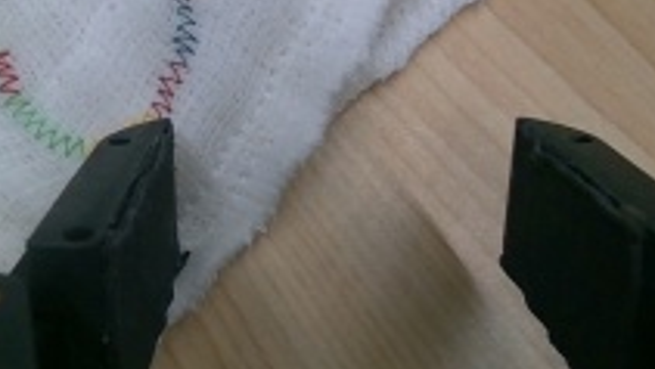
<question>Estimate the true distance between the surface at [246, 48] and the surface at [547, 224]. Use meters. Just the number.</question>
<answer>0.05</answer>
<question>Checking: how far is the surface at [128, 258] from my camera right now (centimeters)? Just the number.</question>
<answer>7</answer>
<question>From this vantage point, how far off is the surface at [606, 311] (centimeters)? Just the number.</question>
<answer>8</answer>
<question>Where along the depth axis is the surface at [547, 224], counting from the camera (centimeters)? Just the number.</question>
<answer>9</answer>
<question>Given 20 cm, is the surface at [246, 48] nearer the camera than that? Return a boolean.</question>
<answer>true</answer>
